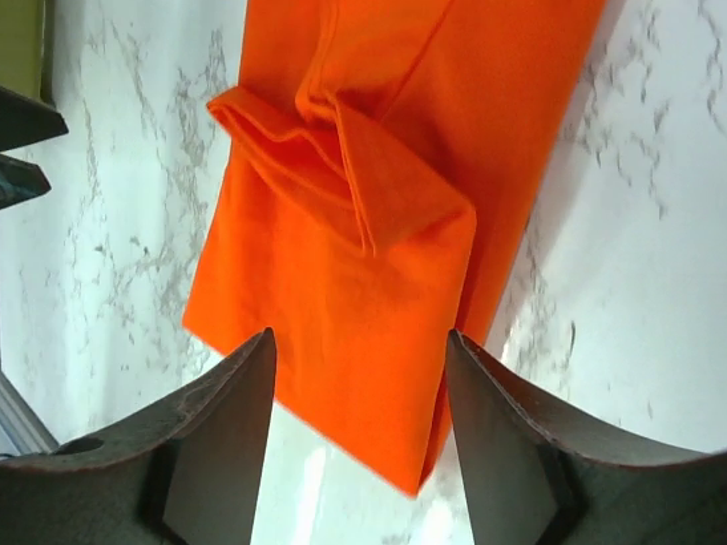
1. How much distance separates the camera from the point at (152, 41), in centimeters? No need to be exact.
38 centimeters
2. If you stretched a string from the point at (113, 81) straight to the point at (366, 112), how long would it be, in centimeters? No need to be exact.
30 centimeters
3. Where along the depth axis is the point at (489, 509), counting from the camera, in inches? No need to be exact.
4 inches
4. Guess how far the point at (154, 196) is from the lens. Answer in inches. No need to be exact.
16 inches
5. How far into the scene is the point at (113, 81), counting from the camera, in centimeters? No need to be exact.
42 centimeters
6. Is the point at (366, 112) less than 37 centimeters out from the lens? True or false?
true
